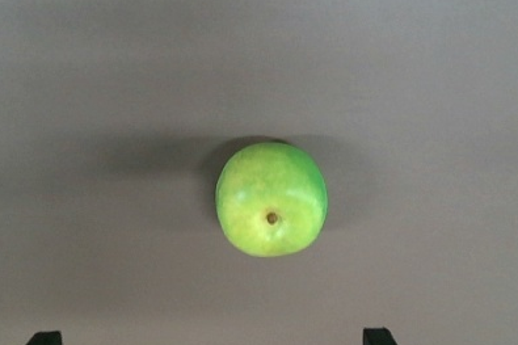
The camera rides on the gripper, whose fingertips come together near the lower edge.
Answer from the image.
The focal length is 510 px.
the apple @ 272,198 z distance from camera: 34.5 centimetres
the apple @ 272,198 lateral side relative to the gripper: right
